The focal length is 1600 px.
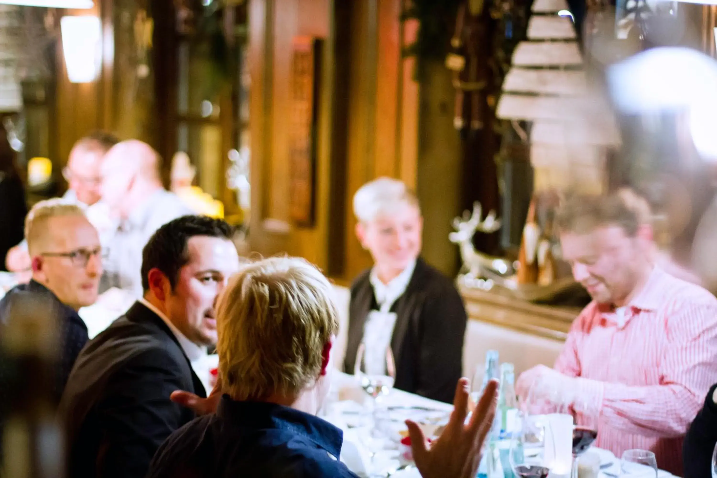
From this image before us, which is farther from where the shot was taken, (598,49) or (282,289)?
(598,49)

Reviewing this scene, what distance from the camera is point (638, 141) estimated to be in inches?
253

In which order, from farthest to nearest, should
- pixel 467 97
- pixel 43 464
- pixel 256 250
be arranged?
pixel 256 250, pixel 467 97, pixel 43 464

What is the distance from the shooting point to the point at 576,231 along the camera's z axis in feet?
17.2

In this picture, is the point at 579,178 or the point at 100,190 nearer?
the point at 579,178

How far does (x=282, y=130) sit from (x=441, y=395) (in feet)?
15.3

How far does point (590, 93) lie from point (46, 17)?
9799 mm

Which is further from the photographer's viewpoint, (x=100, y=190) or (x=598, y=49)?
(x=100, y=190)

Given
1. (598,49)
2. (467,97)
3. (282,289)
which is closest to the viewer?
(282,289)

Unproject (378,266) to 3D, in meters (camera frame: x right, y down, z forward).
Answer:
(0.08, 0.11, 6.47)

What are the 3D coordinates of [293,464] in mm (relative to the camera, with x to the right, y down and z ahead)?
(-100, 350, 2479)

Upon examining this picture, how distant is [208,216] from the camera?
443cm

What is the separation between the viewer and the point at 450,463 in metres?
2.49

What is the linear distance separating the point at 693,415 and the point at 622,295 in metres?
0.59

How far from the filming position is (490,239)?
8.21 m

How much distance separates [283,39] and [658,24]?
4.48m

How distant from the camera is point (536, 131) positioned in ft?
23.9

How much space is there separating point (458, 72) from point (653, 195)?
1.88 m

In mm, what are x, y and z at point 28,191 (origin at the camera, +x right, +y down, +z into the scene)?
(-3348, -481, 16182)

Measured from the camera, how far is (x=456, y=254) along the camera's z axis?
8518mm

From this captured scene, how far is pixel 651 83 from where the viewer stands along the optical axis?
6.25m

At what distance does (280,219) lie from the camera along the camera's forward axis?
34.5ft

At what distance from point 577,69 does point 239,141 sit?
18.5ft
